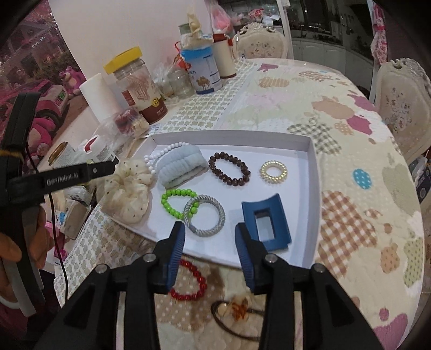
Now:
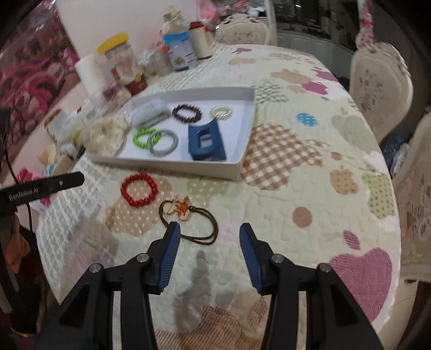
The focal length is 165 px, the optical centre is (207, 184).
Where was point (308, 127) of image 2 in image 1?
[364, 190]
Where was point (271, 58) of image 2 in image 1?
[303, 78]
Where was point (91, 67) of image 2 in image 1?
[100, 89]
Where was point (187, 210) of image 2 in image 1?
[246, 314]
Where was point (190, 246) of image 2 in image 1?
[248, 344]
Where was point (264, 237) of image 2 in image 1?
hidden
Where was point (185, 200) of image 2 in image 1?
[243, 303]
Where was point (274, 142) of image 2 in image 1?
[336, 219]
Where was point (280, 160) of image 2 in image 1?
[340, 245]
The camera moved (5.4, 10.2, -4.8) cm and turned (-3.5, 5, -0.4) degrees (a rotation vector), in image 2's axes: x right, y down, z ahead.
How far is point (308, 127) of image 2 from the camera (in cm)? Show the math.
In image 1: (364, 190)
Lens distortion: too large to triangulate
Depth by eye: about 24.0 cm
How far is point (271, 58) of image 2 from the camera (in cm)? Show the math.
In image 1: (303, 78)
Lens distortion: too large to triangulate
Depth by eye: about 48.3 cm
